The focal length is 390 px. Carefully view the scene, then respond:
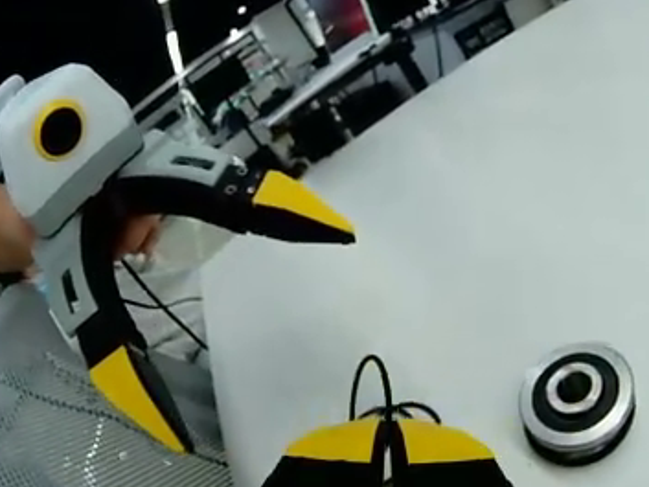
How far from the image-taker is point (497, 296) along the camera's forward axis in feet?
0.602

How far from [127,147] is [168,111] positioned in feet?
16.459

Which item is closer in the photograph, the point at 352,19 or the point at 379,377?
the point at 379,377

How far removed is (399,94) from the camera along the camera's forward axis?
7.151 ft

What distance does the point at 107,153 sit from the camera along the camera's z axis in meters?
0.172

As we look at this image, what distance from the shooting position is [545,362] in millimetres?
120

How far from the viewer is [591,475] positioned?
90 mm

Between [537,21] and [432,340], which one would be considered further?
[537,21]

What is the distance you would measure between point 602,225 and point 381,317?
139mm

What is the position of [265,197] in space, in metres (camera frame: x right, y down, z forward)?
(-0.026, -0.020, 0.169)

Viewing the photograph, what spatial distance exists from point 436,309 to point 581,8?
765 millimetres

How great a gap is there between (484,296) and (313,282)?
0.158 meters

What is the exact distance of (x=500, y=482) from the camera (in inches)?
2.52

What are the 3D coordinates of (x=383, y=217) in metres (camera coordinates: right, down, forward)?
(0.051, -0.022, 0.334)

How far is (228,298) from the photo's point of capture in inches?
16.03

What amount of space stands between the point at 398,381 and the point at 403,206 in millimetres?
180

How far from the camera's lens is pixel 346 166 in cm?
51.8

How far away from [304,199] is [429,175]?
212mm

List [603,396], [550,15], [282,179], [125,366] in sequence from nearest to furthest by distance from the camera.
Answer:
[603,396] < [125,366] < [282,179] < [550,15]

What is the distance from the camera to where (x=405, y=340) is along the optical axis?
202 mm

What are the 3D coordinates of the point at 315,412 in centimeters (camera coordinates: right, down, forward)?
(-0.8, 9.2, 20.0)

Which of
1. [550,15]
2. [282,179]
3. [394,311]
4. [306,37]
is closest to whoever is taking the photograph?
[282,179]

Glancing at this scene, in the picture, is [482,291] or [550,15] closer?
[482,291]
